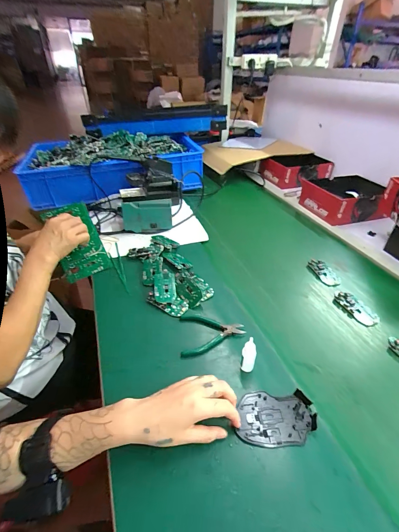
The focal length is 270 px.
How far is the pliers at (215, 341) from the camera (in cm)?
51.3
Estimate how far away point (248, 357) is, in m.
0.43
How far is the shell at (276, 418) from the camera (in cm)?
39.4
